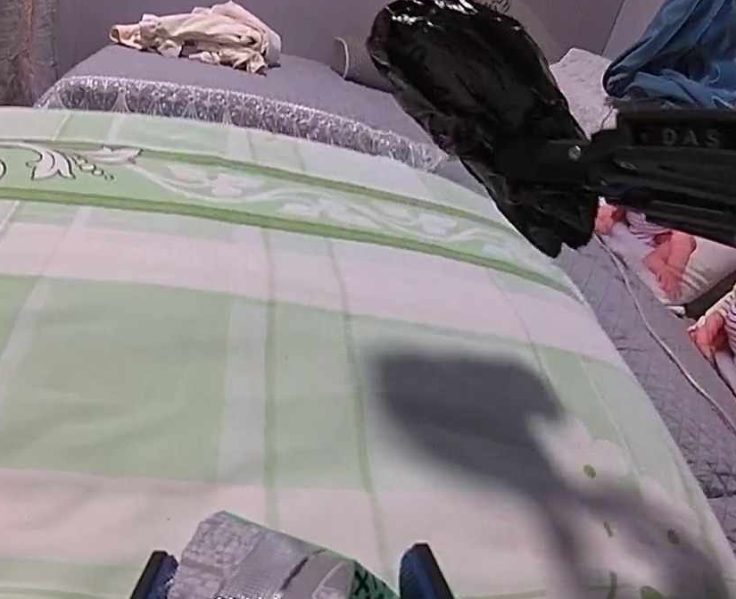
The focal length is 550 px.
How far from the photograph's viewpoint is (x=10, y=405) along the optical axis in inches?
7.50

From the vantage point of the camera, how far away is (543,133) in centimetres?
22.0

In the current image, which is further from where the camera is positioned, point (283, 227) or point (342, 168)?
point (342, 168)

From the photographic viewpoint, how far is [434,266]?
1.334ft

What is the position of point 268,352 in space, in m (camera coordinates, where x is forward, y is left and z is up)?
(0.272, 0.050, -0.026)

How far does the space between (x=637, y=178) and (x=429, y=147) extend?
1.253m

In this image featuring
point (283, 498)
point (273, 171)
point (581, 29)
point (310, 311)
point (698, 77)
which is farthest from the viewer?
point (581, 29)

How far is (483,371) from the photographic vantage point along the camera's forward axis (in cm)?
31.9

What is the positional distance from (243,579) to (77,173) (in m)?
0.369

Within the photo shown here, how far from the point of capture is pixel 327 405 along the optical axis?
25.6 centimetres

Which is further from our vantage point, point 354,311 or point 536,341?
point 536,341

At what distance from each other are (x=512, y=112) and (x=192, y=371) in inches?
7.21

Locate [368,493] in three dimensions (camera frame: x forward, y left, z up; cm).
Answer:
(22.0, -0.1, -8.1)

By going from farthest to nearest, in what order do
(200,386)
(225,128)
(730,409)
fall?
(730,409) → (225,128) → (200,386)

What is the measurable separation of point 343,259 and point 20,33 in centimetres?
160.8

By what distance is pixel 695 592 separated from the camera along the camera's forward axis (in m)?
0.226

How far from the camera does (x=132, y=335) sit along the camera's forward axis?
0.249m

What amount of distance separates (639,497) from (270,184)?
34.9 centimetres

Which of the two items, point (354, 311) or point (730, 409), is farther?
point (730, 409)

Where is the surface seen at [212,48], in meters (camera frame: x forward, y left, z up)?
(1.522, 0.435, 0.794)

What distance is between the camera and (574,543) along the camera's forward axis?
23.0 centimetres

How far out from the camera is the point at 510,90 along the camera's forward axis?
0.210 metres

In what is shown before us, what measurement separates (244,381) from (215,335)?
3.4 centimetres
